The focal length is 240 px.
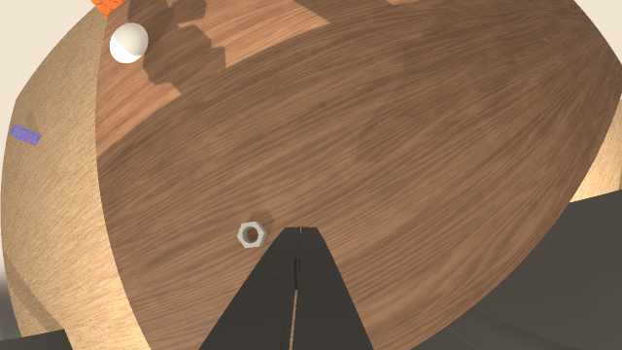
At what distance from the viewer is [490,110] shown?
0.196 meters

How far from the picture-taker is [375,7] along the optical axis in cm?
23.6

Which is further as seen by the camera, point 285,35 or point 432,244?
point 285,35

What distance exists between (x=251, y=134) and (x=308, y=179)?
6.5 centimetres

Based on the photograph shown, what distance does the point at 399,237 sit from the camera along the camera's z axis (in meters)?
0.176

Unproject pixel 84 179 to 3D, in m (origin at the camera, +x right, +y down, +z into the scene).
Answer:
(-1.772, 0.034, 1.292)

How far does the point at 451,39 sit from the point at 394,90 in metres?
0.121

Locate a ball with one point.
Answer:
(128, 43)

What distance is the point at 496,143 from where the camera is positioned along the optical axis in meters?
0.187

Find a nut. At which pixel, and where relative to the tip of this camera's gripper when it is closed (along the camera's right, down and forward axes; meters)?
(244, 234), offset (-0.047, 0.013, 0.059)

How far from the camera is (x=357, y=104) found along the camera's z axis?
0.673ft

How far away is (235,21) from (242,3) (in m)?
0.040

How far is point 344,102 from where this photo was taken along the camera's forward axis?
0.206 m

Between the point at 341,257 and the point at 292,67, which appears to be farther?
the point at 292,67

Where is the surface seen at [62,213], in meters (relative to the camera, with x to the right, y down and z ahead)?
(-2.105, 0.325, 1.245)

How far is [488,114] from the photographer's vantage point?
7.67 inches

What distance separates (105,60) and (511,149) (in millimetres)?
572

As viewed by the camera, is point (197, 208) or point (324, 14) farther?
point (324, 14)

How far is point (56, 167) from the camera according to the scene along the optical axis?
1.361 meters
